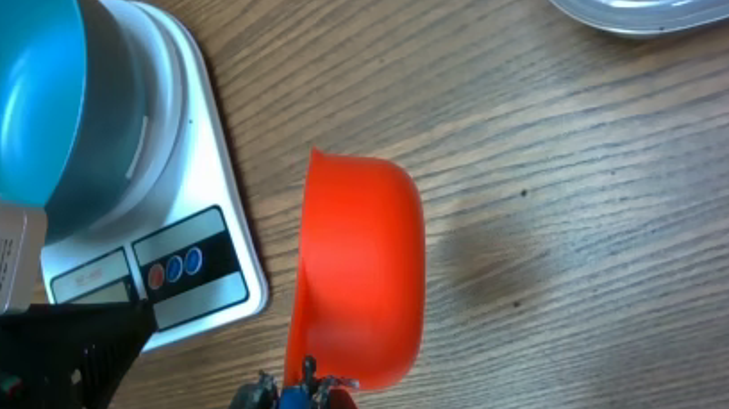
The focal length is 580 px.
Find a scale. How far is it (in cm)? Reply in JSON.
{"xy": [167, 252], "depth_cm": 33.4}
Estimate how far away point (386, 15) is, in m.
0.309
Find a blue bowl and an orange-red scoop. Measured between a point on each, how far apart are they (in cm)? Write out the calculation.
Blue bowl: at (13, 102), depth ≈ 36.9 cm
Orange-red scoop: at (358, 311), depth ≈ 12.8 cm
Gap in the image plane ≈ 21.9 cm
Depth gap = 36.9 - 12.8 = 24.1 cm
Total distance = sqrt(gap in the image plane^2 + depth gap^2) = sqrt(21.9^2 + 24.1^2) = 32.6 cm
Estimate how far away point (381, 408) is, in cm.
28.9
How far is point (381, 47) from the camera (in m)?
0.309
